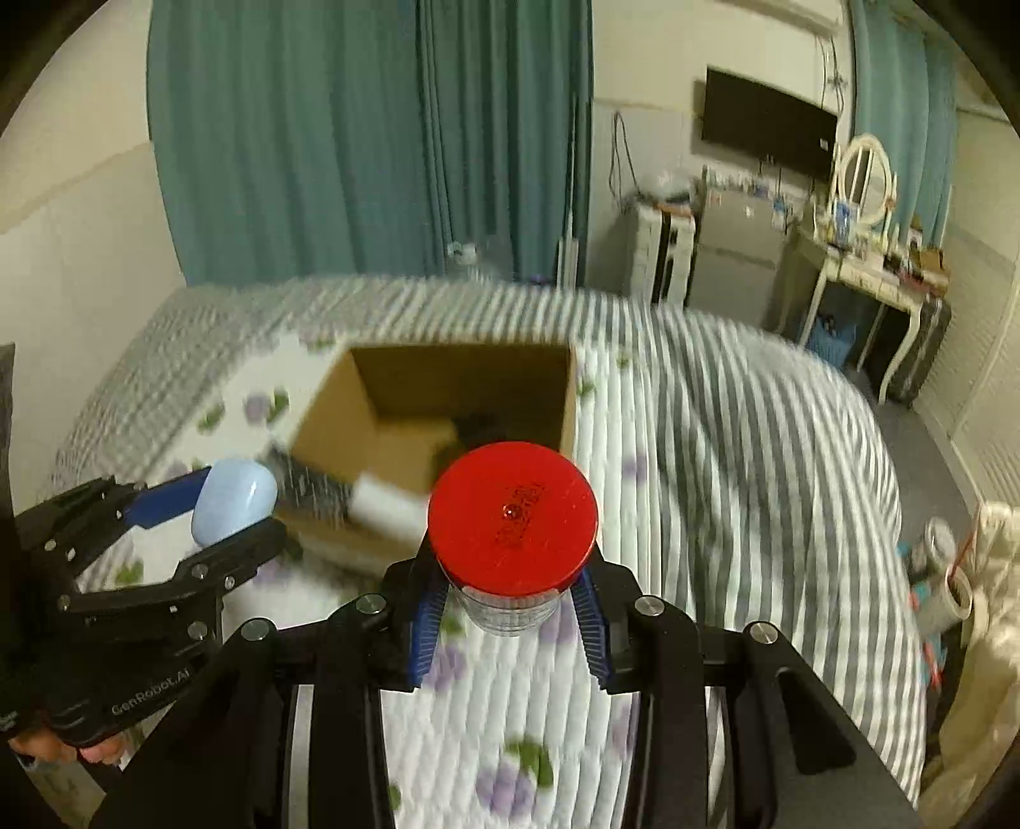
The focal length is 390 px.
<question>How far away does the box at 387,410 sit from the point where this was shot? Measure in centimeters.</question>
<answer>42.6 centimeters</answer>
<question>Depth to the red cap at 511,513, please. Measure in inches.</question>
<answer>3.3 inches</answer>
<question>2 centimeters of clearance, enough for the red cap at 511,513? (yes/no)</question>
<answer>no</answer>
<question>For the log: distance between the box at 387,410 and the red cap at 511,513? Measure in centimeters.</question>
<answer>37.1 centimeters</answer>
